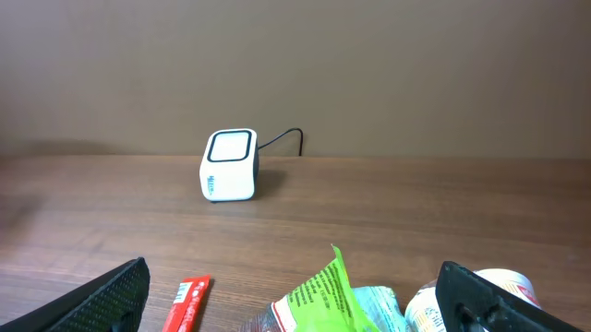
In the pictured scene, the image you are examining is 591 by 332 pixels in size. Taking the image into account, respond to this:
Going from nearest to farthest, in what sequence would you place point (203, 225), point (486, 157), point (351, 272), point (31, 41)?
point (351, 272), point (203, 225), point (486, 157), point (31, 41)

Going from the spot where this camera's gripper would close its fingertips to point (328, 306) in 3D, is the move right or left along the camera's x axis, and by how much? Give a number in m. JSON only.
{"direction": "right", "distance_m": 0.027}

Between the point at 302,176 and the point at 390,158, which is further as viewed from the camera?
the point at 390,158

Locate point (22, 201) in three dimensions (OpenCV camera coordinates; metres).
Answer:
(-0.510, 0.069, 0.560)

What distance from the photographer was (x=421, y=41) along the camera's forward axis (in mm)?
508

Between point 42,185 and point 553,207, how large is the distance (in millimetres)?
913

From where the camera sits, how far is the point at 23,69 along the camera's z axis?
70.1cm

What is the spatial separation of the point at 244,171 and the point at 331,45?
27.6 cm

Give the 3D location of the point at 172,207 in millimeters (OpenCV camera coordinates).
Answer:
(-202, 72, 501)

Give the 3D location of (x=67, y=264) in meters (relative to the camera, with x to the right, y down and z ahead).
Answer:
(-0.296, 0.131, 0.391)

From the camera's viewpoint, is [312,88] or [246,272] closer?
[246,272]

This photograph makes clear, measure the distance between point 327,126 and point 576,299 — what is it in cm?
43.9

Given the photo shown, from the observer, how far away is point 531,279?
1.024 ft

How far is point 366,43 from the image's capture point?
1.732 feet

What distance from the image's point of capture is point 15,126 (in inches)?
31.27

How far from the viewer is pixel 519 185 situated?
477 millimetres

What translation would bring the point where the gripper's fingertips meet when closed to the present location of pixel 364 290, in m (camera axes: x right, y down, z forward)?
(0.063, 0.075, 0.166)

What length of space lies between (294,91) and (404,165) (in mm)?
257

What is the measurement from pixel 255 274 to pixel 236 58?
1.371ft

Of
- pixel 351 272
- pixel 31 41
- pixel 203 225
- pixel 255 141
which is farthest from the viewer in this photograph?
pixel 31 41

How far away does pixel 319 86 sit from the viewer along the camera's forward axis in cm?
58.0

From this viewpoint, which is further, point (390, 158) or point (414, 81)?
point (390, 158)

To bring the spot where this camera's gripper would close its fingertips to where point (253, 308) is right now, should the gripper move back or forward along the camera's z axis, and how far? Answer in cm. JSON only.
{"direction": "forward", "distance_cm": 21.3}

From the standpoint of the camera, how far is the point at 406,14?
0.494 meters

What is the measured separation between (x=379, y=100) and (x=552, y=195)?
0.307 meters

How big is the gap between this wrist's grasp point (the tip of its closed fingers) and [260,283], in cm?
26.5

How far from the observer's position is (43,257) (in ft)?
1.332
